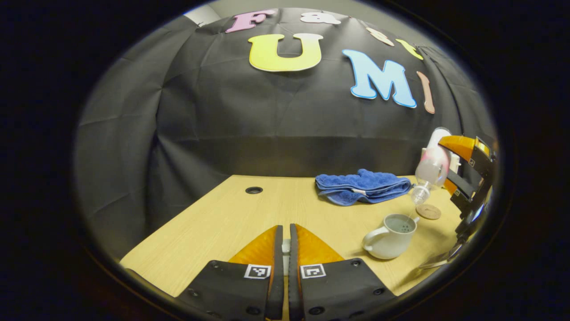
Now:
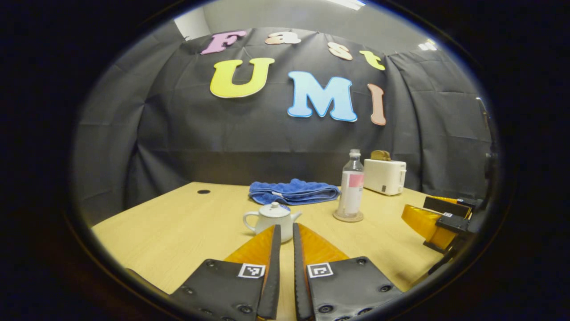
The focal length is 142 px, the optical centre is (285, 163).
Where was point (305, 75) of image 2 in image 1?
[360, 54]
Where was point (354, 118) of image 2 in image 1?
[414, 105]
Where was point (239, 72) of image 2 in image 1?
[283, 45]
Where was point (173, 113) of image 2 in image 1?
[201, 93]
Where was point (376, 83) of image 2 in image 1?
[421, 71]
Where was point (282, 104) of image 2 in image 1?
[342, 82]
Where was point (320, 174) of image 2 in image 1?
[385, 165]
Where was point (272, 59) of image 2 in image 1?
[319, 36]
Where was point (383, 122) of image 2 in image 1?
[433, 111]
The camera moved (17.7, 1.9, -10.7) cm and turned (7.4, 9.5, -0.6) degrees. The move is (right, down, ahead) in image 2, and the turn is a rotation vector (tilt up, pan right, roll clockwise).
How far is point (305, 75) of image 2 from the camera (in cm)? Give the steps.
Match in image 1: (360, 54)
Lens distortion: too large to triangulate
Depth by eye ≈ 65.5 cm
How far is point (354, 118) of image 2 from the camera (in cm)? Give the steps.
Match in image 1: (414, 105)
Lens distortion: too large to triangulate
Depth by eye ≈ 67.5 cm
